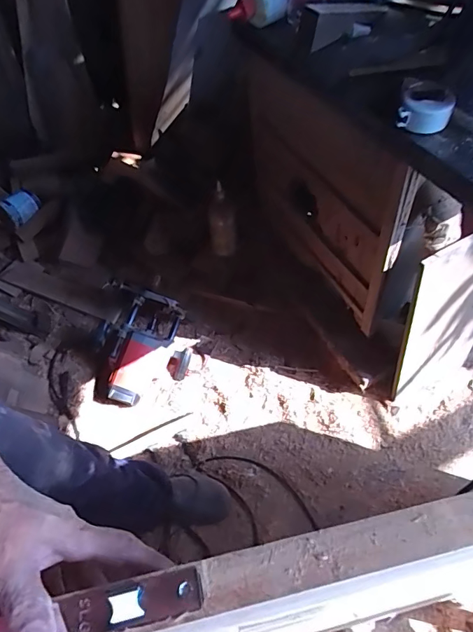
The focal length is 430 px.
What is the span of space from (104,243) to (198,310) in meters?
0.45

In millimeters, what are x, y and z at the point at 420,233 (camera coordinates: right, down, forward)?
(378, -169, 880)

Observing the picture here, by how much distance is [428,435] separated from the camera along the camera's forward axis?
1.16 metres

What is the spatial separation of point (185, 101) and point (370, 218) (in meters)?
1.01

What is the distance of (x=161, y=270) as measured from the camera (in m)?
1.46

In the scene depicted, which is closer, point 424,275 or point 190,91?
point 424,275

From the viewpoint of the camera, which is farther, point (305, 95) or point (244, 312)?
point (244, 312)

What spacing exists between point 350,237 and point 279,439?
1.870 feet

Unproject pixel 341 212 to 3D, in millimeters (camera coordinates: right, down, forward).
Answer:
(239, -236, 981)

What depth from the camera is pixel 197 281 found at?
4.661ft

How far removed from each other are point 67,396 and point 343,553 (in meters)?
1.15

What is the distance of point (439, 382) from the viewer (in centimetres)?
122.2

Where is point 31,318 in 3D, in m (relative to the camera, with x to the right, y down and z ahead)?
(-0.694, 0.008, 1.453)

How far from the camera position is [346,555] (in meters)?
0.27

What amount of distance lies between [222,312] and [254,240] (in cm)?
28.3

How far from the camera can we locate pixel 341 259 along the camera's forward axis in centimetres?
108.0

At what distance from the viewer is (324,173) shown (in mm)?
961

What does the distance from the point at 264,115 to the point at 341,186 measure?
36.2cm

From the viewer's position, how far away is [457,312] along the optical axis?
0.97 meters

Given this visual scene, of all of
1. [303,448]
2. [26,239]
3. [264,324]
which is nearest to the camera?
[303,448]

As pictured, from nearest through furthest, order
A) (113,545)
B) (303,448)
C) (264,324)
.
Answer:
(113,545) → (303,448) → (264,324)

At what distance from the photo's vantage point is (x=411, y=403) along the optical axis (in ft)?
3.91
